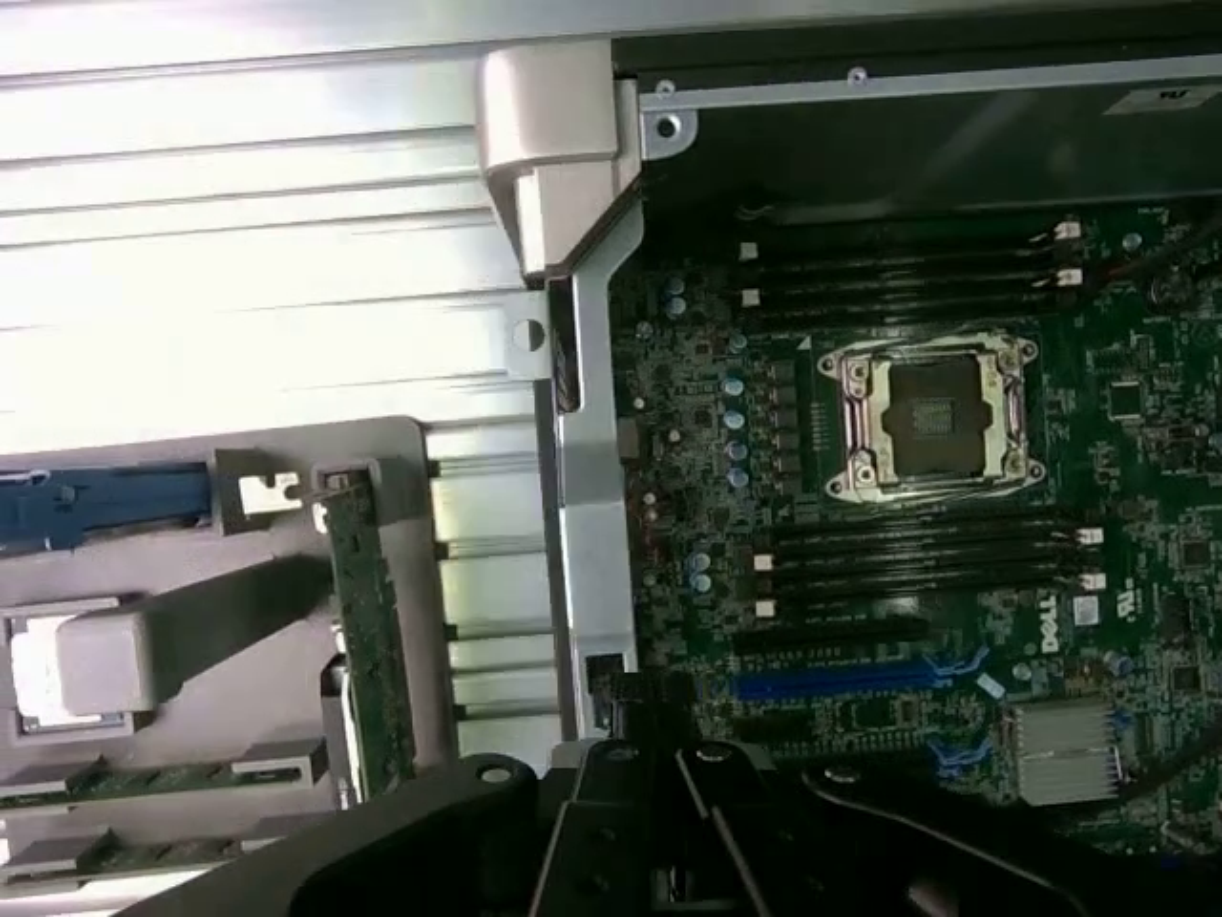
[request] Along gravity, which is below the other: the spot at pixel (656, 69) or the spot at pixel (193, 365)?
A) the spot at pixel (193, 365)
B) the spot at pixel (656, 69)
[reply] A
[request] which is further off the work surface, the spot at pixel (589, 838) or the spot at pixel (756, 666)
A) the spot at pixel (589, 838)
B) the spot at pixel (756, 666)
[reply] A
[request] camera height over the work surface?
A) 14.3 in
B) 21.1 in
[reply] A
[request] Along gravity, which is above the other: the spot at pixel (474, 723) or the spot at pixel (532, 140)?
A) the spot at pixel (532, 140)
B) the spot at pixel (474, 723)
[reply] A
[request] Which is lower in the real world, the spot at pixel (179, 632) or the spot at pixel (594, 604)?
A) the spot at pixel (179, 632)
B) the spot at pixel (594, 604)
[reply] A
